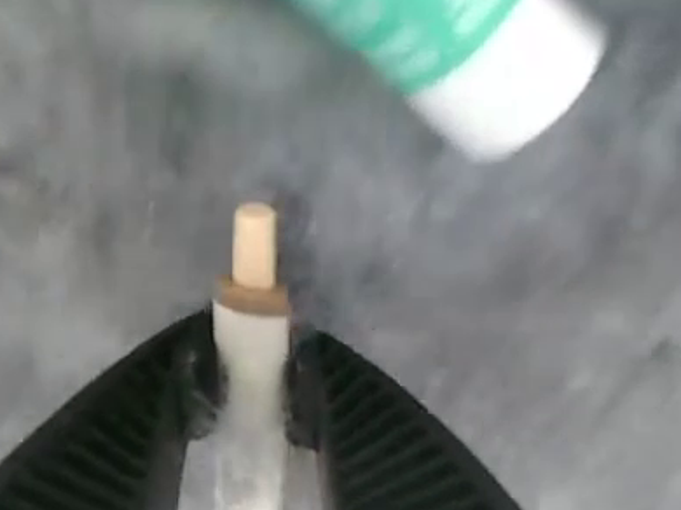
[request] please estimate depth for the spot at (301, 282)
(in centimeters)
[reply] 11.8 cm.
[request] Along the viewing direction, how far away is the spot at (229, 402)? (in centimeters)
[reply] 12.0 cm.
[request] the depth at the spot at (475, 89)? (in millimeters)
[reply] 86 mm.
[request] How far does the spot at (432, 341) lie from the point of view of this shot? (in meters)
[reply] 0.124 m.
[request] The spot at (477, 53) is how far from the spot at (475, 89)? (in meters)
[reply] 0.004 m.
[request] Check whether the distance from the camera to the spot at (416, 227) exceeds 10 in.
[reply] Nope.
